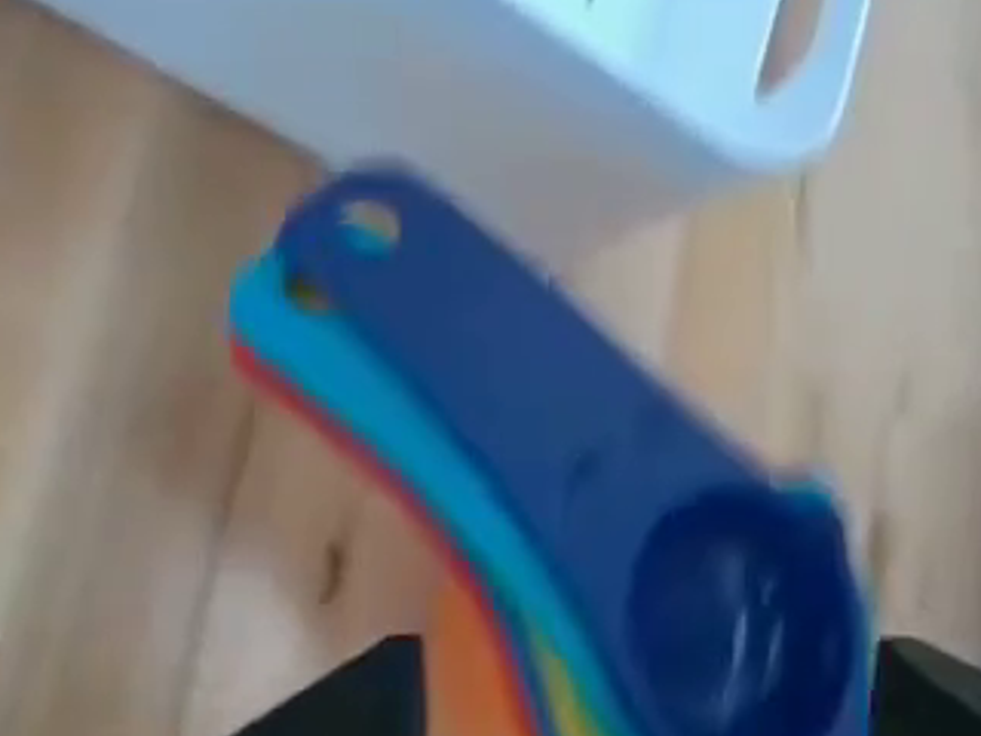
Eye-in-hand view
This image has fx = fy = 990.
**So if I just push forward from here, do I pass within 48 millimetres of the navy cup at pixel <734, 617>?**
yes

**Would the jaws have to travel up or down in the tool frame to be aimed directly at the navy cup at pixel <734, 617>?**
down

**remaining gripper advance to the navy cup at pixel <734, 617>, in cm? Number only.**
6.4

